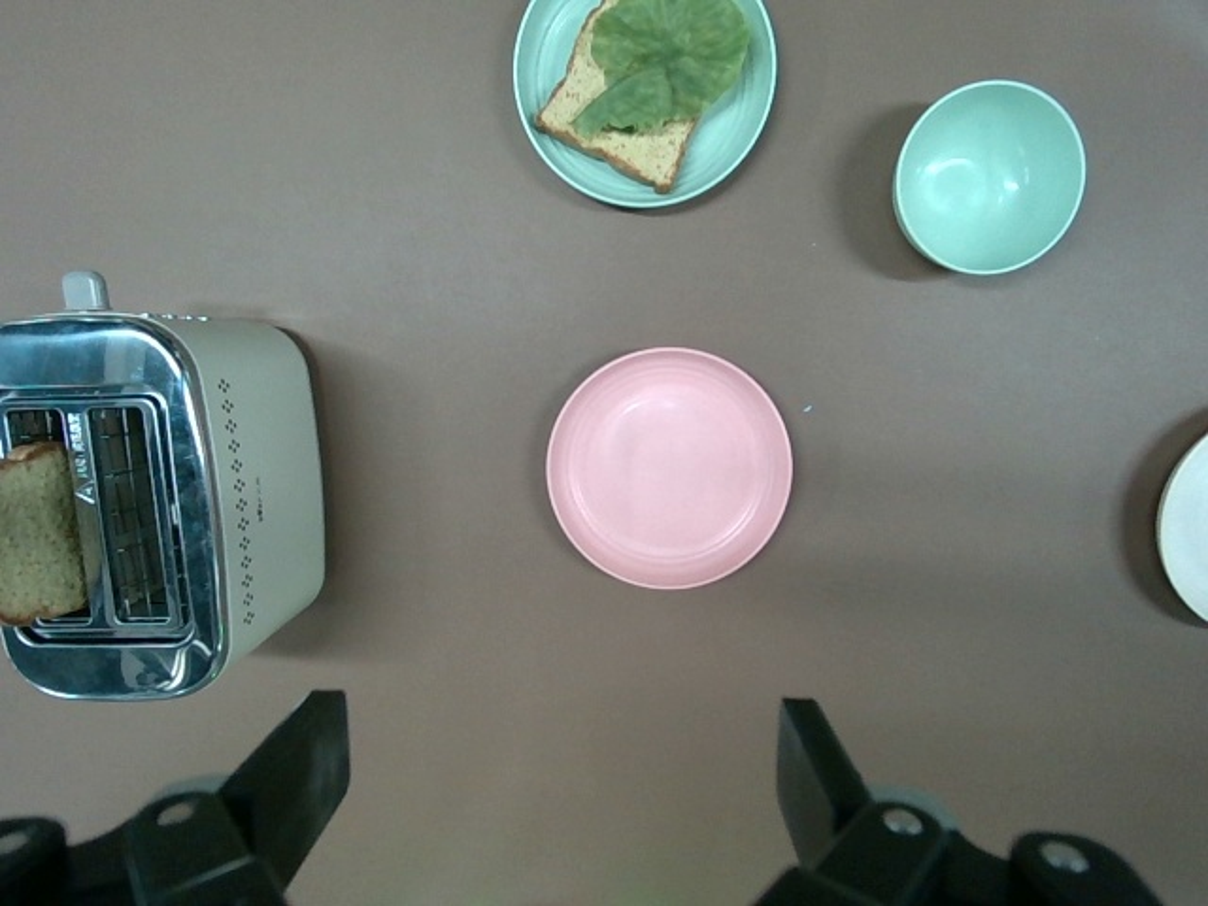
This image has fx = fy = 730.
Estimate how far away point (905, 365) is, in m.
0.597
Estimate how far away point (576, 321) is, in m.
0.602
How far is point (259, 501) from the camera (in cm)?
50.7
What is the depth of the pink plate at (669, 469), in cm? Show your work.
Physical size ~ 20.0 cm
Edge pixels: (546, 469), (791, 469)
Apparent size = 791 - 546 = 245 px
Distance from the camera = focal length * physical size / apparent size = 730 * 20.0 / 245 = 59.6 cm
